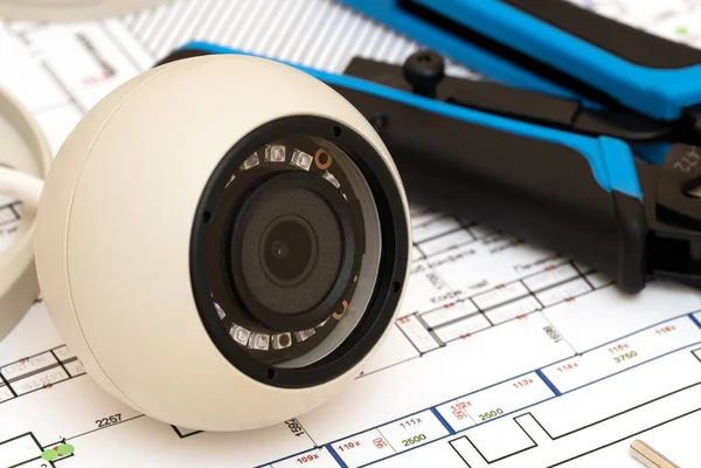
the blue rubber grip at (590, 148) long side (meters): 0.111
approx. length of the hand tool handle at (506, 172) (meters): 0.118
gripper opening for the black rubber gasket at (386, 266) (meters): 0.055
